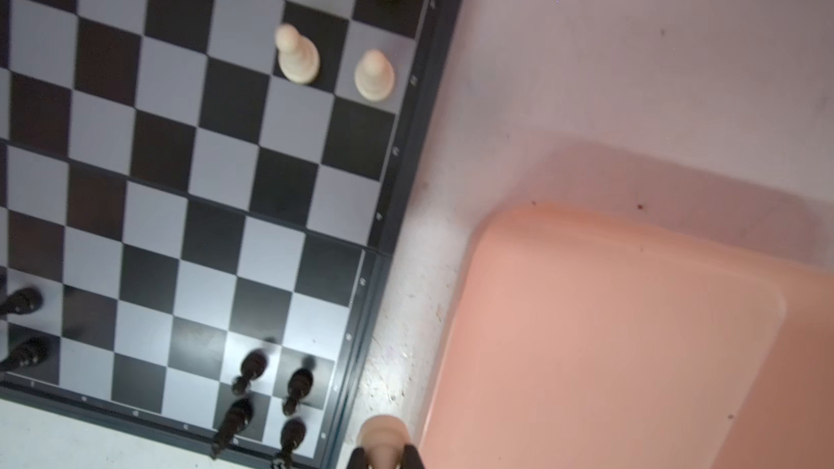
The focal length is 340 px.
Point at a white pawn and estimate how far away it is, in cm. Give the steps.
Pixel: (299, 59)
Opposite edges: (294, 27), (302, 84)
Apparent size = sqrt((302 - 294)**2 + (84 - 27)**2) = 58 px
True size ~ 2.1 cm
Depth = focal length * true size / apparent size = 340 * 2.1 / 58 = 12.3 cm
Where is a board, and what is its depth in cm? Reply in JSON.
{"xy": [190, 192], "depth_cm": 15.5}
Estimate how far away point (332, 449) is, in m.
0.180
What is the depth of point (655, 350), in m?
0.183
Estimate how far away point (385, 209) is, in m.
0.153
